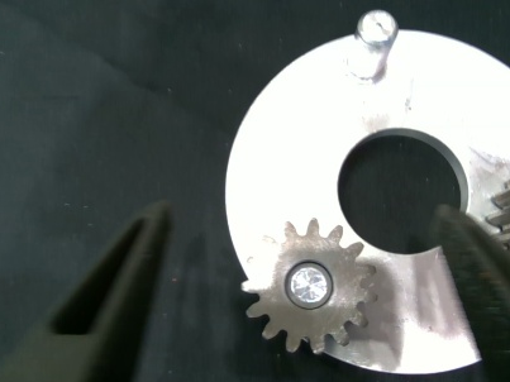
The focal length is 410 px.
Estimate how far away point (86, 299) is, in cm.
8.5
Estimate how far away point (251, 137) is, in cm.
16.4
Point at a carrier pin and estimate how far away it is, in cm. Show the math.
Pixel: (305, 283)
Edge pixels: (309, 262), (309, 309)
Size in pixels = 309 - 262 = 47 px
Actual size: about 1.6 cm
Distance from the camera = focal length * actual size / size in pixels = 410 * 1.6 / 47 = 14.0 cm
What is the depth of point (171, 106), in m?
0.175
